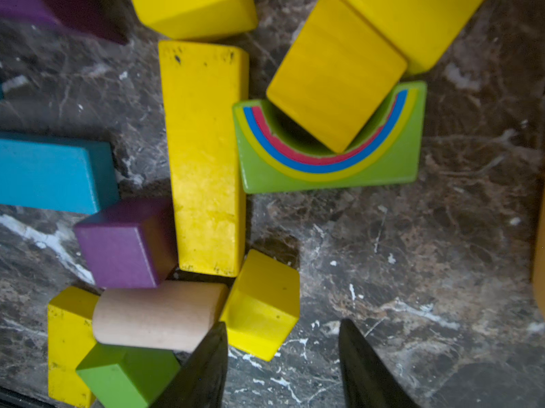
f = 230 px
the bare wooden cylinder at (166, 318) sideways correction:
0.056 m left
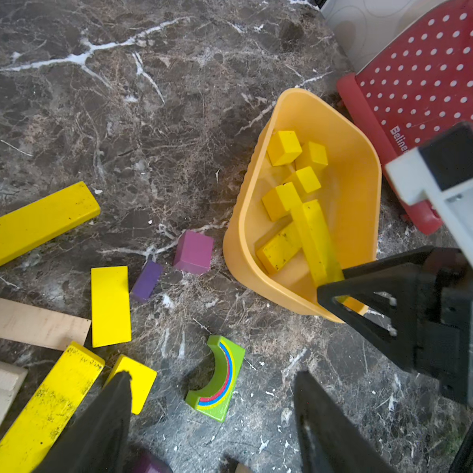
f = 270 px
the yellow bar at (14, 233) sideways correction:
0.157 m left
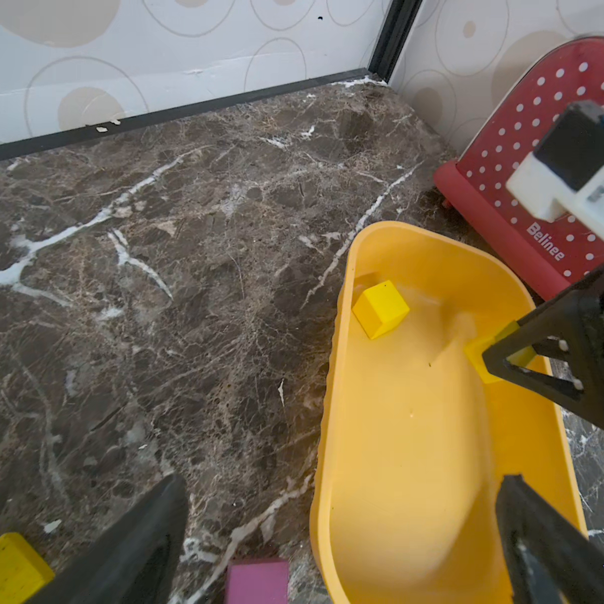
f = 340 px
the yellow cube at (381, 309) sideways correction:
0.031 m right
